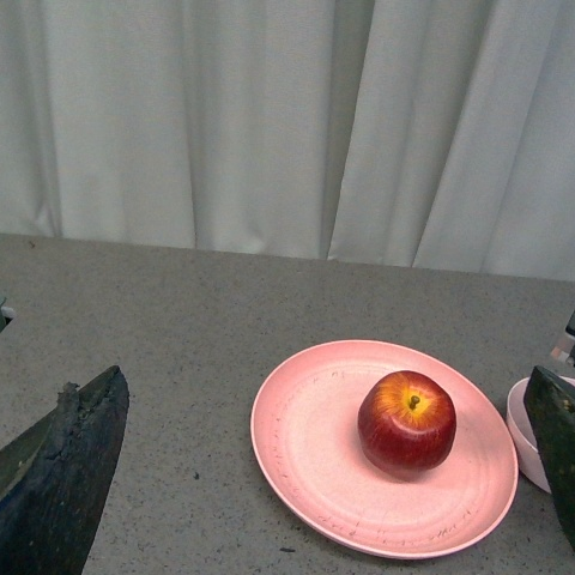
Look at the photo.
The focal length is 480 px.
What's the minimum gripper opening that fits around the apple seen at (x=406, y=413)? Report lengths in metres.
~0.075 metres
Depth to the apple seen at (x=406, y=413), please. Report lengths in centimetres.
~37.0 centimetres
